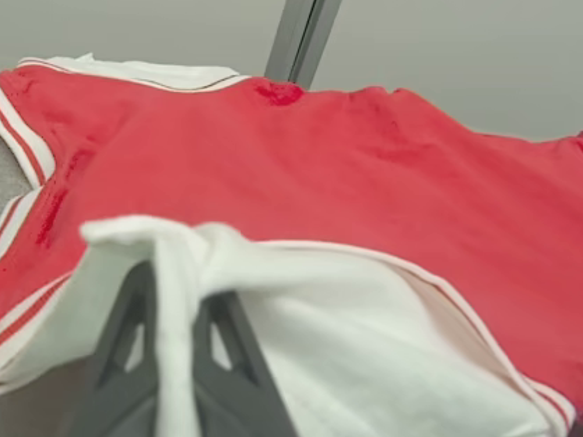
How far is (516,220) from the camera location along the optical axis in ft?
1.163

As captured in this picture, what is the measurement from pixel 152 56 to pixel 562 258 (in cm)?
51.5

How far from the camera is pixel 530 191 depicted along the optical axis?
1.264ft

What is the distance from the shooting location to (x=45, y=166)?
0.289 metres

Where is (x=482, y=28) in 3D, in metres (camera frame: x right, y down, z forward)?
(0.211, -0.213, 0.803)

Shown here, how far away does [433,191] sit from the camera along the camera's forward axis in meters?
0.354

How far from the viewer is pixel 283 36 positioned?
753 millimetres

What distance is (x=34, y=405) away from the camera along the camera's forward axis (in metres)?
0.200

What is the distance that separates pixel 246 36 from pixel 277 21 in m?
0.036

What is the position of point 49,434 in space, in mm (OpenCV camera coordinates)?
(-72, 65, 194)

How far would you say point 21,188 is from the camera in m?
0.286

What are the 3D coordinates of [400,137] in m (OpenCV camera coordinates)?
(0.059, -0.045, 0.393)

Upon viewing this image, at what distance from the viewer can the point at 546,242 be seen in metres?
0.348

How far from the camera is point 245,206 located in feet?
0.922
